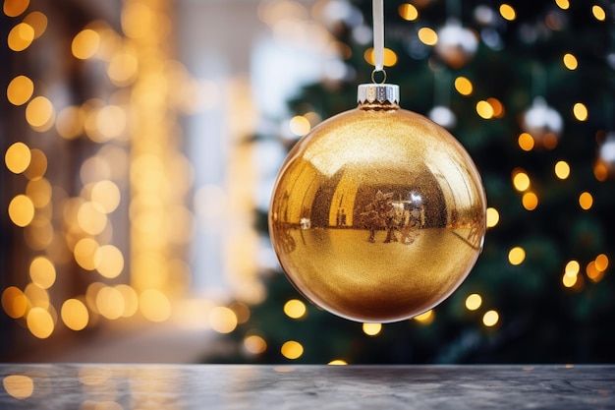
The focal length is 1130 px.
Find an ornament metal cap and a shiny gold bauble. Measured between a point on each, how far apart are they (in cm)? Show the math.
Ornament metal cap: at (377, 93), depth: about 42.9 cm
Shiny gold bauble: at (377, 212), depth: about 39.9 cm
Offset across the image: about 4.5 cm
Depth offset = 42.9 - 39.9 = 3.0 cm
Distance = sqrt(offset across the image^2 + depth offset^2) = sqrt(4.5^2 + 3.0^2) = 5.4 cm
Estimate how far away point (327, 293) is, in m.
0.418
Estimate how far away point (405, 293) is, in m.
0.411
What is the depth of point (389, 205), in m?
0.400
